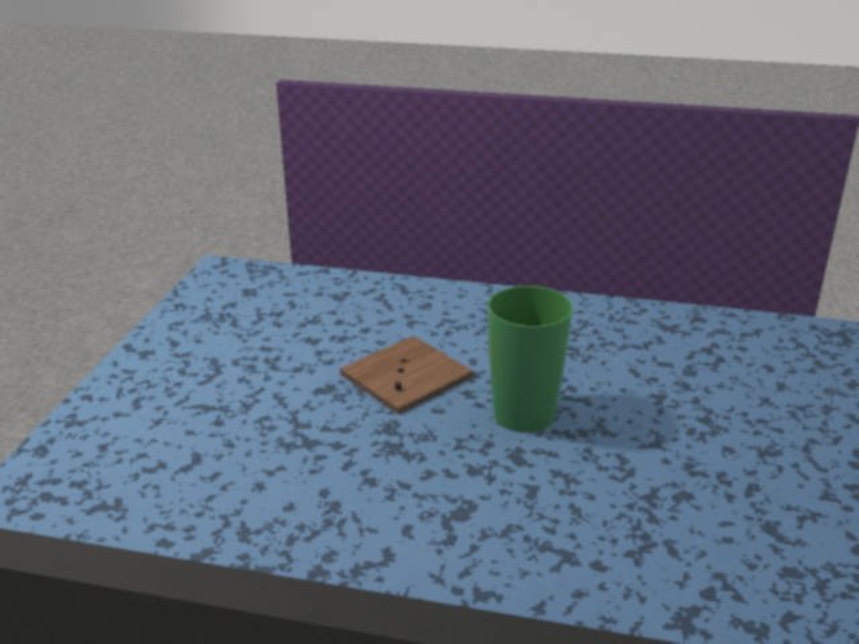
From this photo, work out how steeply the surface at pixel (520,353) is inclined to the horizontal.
87°.

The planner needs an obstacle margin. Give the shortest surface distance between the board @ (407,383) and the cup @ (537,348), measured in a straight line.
5 cm.

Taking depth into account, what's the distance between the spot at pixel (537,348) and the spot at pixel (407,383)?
16 cm.

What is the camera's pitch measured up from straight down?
60°.

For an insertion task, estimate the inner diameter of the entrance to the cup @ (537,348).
7 cm.

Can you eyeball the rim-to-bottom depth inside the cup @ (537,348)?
11 cm.

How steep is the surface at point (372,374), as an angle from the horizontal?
0°.

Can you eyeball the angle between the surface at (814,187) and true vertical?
0°.

